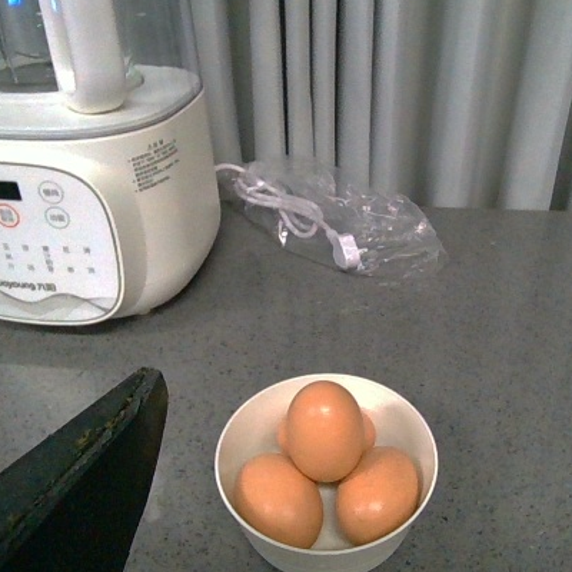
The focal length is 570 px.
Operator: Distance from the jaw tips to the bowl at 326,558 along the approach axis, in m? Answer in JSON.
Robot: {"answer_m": 0.079}
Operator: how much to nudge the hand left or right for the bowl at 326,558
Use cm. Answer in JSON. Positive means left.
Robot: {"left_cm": 1.5}
